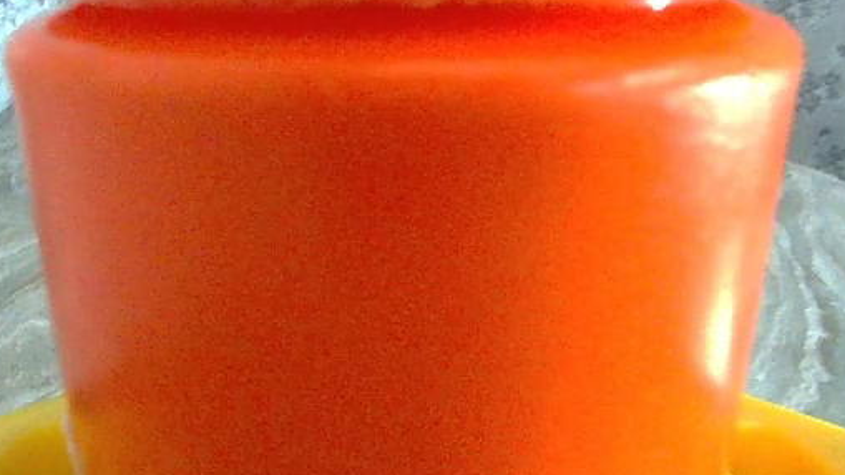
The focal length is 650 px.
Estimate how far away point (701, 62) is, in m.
0.05
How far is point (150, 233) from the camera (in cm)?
4.8
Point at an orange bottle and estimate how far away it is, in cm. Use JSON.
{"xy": [407, 117], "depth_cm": 4.4}
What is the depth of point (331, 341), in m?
0.05
